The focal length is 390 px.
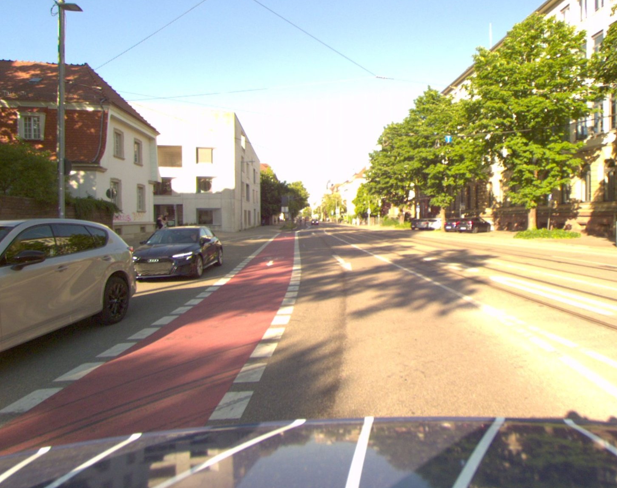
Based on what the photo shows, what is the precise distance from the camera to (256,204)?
218 feet

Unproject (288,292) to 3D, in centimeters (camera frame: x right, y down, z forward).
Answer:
(-36, 110, 926)

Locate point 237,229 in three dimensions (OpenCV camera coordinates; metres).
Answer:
(-7.70, -1.73, 47.10)

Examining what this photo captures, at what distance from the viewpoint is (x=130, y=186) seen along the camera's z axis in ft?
90.4

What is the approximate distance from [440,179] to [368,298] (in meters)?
32.7

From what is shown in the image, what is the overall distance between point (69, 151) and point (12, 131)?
2982 mm

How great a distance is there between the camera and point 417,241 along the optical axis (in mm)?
24303

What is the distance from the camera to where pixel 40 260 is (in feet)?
19.0

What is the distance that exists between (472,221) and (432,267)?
24.8 m

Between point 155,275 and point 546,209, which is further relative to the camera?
point 546,209

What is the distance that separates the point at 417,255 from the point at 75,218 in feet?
50.6

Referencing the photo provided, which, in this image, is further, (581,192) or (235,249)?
(581,192)

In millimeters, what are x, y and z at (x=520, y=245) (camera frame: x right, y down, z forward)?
(12098, 134, 20359)

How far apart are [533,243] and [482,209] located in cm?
2116

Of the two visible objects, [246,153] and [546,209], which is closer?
[546,209]

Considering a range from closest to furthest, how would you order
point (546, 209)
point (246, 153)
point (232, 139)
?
point (546, 209) → point (232, 139) → point (246, 153)

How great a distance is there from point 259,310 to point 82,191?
19.3 m

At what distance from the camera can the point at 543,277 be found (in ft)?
30.9

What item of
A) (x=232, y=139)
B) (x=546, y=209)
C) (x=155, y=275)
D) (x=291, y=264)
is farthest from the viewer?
(x=232, y=139)

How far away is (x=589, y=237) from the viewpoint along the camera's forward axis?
23.3 m

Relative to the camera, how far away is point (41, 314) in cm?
526

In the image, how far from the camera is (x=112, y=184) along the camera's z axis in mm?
25445

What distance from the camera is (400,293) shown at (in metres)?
8.44
